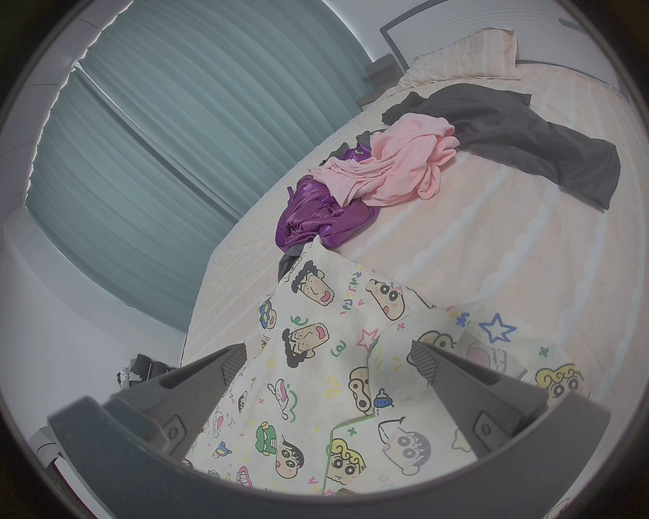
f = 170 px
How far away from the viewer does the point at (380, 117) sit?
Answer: 59.1 centimetres
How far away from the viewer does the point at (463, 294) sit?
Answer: 13.6 centimetres
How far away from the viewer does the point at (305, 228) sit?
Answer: 29.5 centimetres
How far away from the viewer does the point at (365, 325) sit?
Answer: 17.0 centimetres
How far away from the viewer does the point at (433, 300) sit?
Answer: 15.3 centimetres
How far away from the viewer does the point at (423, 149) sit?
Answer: 19.8 centimetres
